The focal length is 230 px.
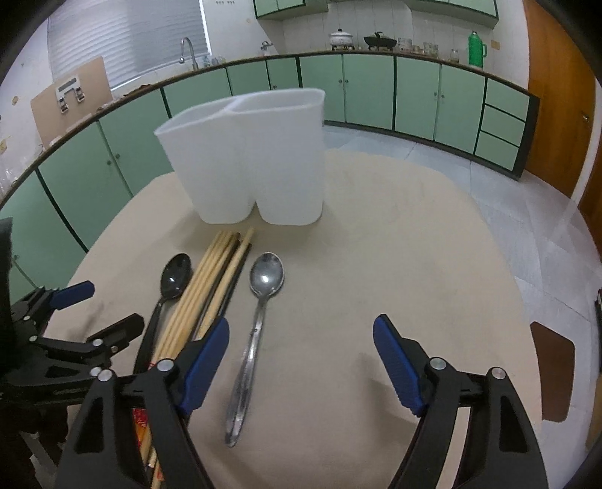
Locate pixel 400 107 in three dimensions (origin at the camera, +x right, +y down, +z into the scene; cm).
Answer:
(83.0, -122.7, 149.6)

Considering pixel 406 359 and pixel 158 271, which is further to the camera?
pixel 158 271

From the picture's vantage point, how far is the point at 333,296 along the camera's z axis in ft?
0.571

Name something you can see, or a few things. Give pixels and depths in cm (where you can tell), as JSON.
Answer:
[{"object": "beige tabletop", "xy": [396, 263], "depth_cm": 18.7}, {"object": "sink tap", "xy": [194, 62]}, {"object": "blinded window", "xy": [124, 42]}, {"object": "dark countertop", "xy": [414, 56]}]

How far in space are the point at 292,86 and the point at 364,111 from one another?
28.41 inches

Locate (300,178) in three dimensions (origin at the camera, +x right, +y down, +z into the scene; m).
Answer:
(-0.001, -0.064, 0.182)

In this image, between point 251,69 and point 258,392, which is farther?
point 251,69

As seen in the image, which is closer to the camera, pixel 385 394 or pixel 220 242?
pixel 385 394

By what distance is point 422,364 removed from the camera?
71 mm

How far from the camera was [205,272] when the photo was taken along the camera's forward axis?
0.204 meters

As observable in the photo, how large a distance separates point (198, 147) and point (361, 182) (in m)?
0.193

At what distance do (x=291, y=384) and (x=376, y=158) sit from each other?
0.990ft

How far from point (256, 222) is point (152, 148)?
1339 mm

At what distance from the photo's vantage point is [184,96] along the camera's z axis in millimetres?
1058

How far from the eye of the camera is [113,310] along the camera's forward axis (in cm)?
18.2

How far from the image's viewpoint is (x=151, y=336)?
15.7cm

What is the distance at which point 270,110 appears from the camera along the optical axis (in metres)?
0.133

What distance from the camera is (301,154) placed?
16.2 centimetres
